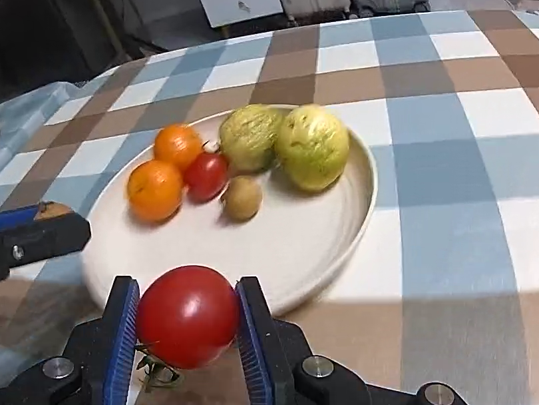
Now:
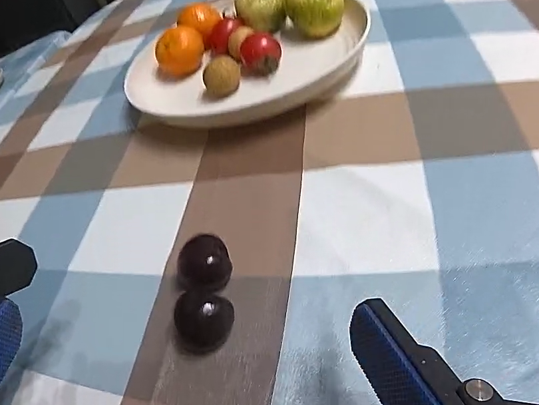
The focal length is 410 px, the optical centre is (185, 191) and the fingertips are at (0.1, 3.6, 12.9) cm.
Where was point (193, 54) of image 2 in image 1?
[169, 198]
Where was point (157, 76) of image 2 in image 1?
[126, 221]
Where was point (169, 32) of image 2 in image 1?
[142, 168]
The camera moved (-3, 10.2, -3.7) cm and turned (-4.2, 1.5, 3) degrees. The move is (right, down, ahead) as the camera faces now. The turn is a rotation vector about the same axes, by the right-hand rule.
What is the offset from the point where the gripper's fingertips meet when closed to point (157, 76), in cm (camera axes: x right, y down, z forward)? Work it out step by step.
Same point in image 1: (126, 221)
Lens distortion: small
Corrected for the turn = (126, 221) rotated by (4.2, -1.5, -3) degrees = (116, 194)
Shift in y = 194 - 76 = 118 px
Pixels from centre = 194 - 191 = 3 px
Depth = (focal length · move down - pixels from centre · move ahead) / shift = (410 · 10.2 - 3 · (-3.7)) / 118 = (4182 - (-11.1)) / 118 = 4193.1 / 118 = 35.5 cm
Right of the camera ≈ -2.5 cm
Down from the camera ≈ -10.2 cm
From the fingertips = (right, down, depth) - fingertips = (-2.5, -10.2, 35.5) - (0.1, 3.6, 12.9) = (-2.6, -13.8, 22.6) cm
Between the fingers? no
